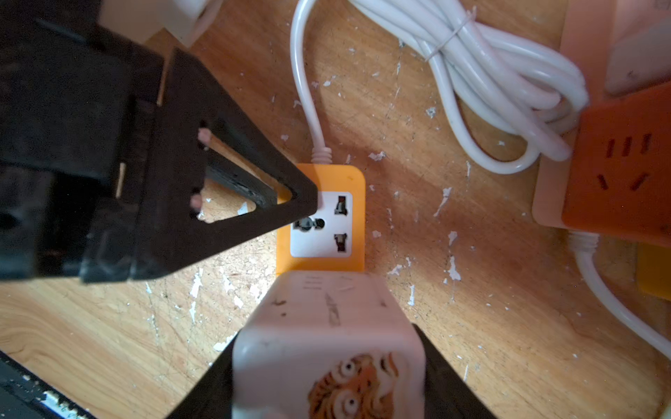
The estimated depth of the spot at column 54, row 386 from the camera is 181 mm.
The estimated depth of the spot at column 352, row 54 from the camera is 157 mm.
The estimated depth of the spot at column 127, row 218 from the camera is 61 mm.
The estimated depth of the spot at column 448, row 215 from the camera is 160 mm.
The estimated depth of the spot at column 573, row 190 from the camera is 128 mm.
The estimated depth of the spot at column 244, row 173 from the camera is 134 mm.
